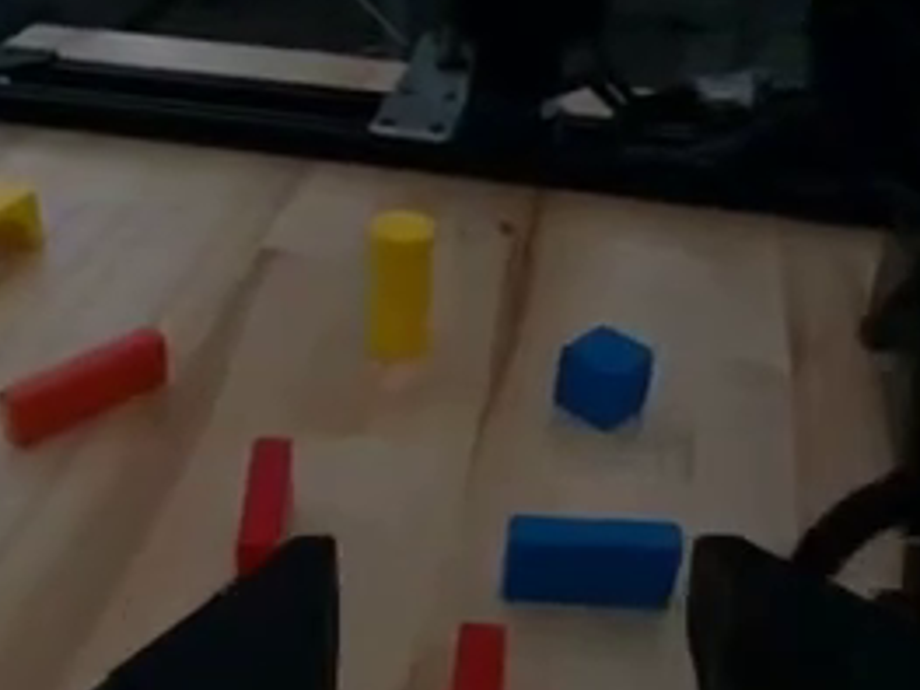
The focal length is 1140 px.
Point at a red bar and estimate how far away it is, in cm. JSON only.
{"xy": [82, 387], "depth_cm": 47.8}
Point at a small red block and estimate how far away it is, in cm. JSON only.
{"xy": [271, 492], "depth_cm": 41.0}
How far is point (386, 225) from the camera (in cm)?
51.8
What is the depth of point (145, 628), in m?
0.394
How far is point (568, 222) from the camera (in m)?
0.659
